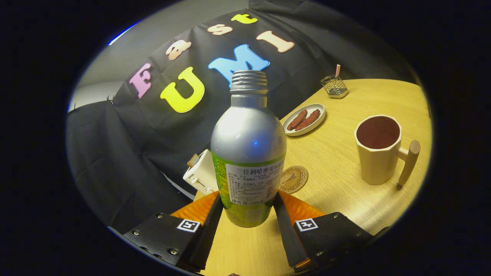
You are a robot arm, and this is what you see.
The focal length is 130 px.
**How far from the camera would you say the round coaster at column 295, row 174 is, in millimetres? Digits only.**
288

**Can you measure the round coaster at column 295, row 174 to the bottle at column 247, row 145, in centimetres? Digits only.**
25.6

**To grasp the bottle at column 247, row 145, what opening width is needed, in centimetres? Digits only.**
5.6

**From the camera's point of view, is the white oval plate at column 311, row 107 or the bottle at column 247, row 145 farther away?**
white oval plate

